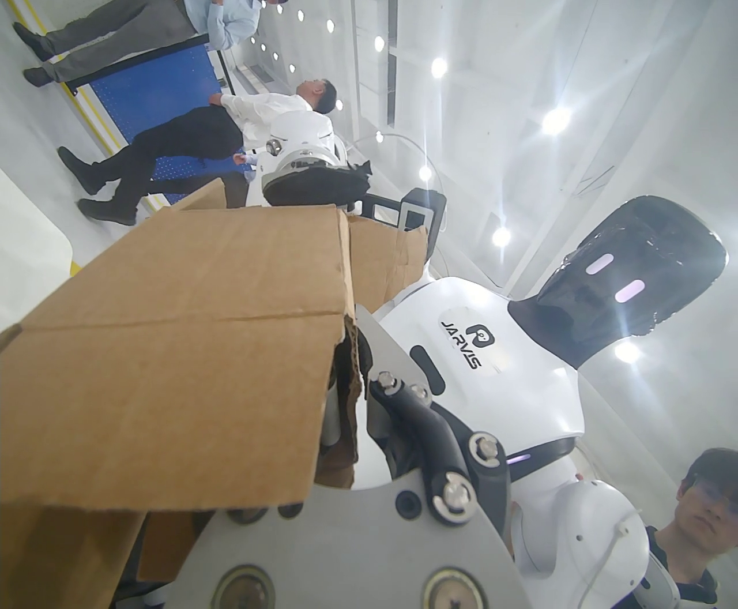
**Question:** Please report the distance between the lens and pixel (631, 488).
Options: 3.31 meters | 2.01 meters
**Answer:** 3.31 meters

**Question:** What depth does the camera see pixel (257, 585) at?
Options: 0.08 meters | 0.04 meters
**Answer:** 0.04 meters

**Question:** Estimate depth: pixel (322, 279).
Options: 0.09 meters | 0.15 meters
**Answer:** 0.09 meters

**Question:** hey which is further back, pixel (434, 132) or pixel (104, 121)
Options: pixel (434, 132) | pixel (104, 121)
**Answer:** pixel (434, 132)

